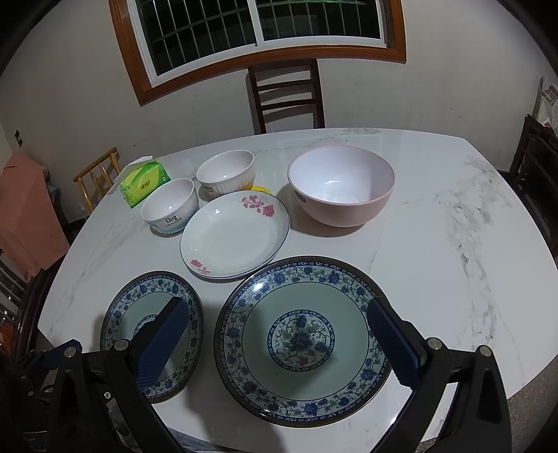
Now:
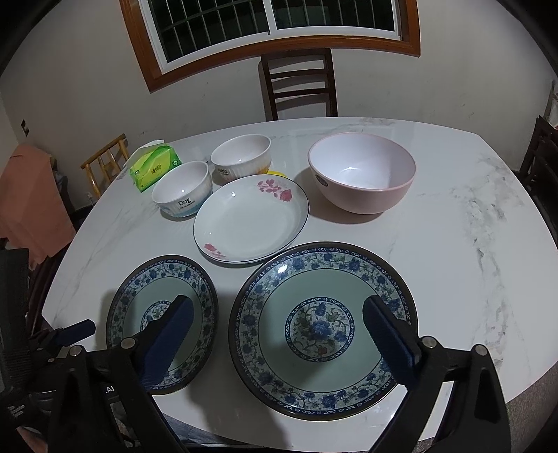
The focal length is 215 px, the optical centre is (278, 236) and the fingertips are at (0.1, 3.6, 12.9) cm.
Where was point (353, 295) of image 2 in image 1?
[333, 307]
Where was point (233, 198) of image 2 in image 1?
[217, 214]
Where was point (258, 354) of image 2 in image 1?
[242, 364]
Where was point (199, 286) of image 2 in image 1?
[186, 301]
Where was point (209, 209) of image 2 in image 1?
[195, 226]
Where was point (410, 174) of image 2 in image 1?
[389, 185]
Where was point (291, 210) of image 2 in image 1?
[273, 225]
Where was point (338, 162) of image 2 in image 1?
[319, 176]
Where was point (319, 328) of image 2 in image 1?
[300, 339]
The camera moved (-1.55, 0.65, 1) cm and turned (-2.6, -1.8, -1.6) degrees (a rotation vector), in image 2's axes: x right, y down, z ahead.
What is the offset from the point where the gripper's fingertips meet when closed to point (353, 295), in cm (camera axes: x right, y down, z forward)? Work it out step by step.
In image 1: (333, 307)
Lens distortion: too large to triangulate
Depth by eye ≈ 22.6 cm
Right of the camera ≈ 8.5 cm
Down from the camera ≈ 6.6 cm
From the fingertips = (right, down, depth) − fingertips = (8.5, 6.6, 22.6) − (0.1, 3.6, 12.9) = (8.4, 3.0, 9.7) cm
Between the fingers? no
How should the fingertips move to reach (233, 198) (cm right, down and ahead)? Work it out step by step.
In image 1: (217, 214)
Lens distortion: small
With the camera's turn undone = (217, 214) rotated by (2.6, 1.8, 1.6) degrees = (225, 203)
Shift in x = 225 − 233 = -8 px, too small to triangulate
Depth by eye ≈ 35.6 cm
Right of the camera ≈ -7.6 cm
Down from the camera ≈ -6.6 cm
From the fingertips = (right, down, depth) − fingertips = (-7.6, -6.6, 35.6) − (0.1, 3.6, 12.9) = (-7.7, -10.2, 22.7) cm
Between the fingers? no
